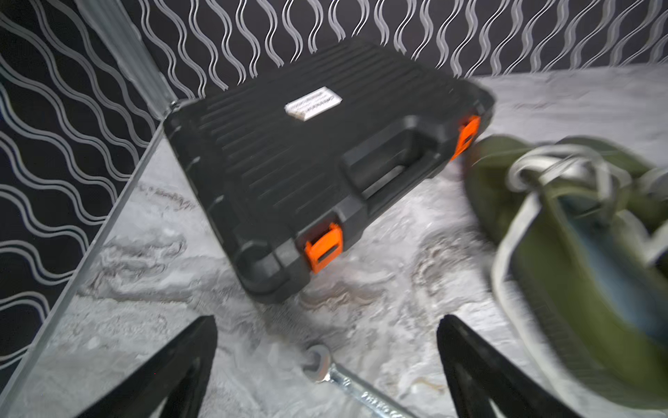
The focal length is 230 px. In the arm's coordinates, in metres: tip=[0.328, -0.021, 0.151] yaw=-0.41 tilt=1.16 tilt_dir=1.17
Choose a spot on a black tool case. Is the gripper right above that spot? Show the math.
Black tool case: at (293, 182)
Where the gripper would land: (335, 370)
Offset right in the image: about -0.036 m
Offset up in the image: about 0.135 m
Image right, in the arm's axes = (cos(yaw), sin(yaw)) = (cos(-0.41), sin(-0.41)) = (0.917, -0.399)
Image up, in the arm's axes = (-sin(yaw), cos(yaw)) = (0.399, 0.917)
Move = offset right * image right + offset up * image up = -0.036 * (0.917, -0.399) + 0.135 * (0.399, 0.917) = (0.021, 0.138) m
New position = tip + move = (0.328, -0.021) + (0.021, 0.138) = (0.349, 0.117) m
Distance to move = sqrt(0.021^2 + 0.138^2) = 0.140 m
Lined up (within 0.02 m)? 0.140 >= 0.02, so no
